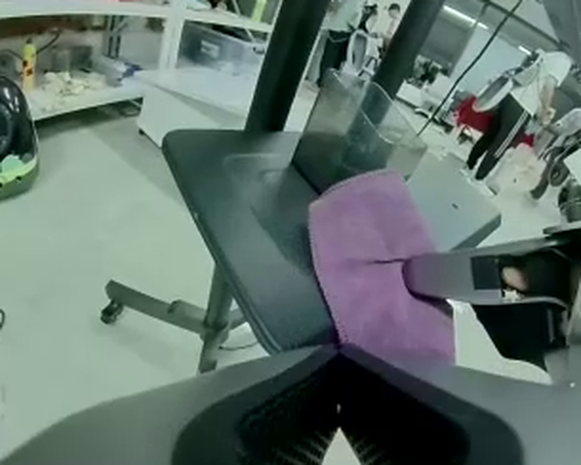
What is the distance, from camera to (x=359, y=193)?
0.211 m

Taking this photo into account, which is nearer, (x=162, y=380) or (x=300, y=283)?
(x=300, y=283)

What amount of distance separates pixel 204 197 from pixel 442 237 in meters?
0.250

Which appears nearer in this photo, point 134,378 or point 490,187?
point 134,378

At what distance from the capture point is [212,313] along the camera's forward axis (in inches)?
24.11

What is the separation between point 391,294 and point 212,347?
538 mm

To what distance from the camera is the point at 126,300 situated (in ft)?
2.179

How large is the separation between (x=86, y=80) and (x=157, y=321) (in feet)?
4.182

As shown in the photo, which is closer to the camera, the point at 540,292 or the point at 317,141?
the point at 540,292

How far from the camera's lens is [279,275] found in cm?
18.8

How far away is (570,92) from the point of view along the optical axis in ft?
11.115

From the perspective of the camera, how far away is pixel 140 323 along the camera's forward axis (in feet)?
2.393

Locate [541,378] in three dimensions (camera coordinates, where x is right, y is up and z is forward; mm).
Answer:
(1104, -700, 948)

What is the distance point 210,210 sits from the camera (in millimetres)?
206

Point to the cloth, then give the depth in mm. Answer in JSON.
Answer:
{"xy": [374, 271], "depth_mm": 196}

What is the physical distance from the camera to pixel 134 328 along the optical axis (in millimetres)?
713

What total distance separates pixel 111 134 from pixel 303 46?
55.35 inches

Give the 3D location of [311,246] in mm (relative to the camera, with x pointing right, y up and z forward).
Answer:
(15, -11, 215)
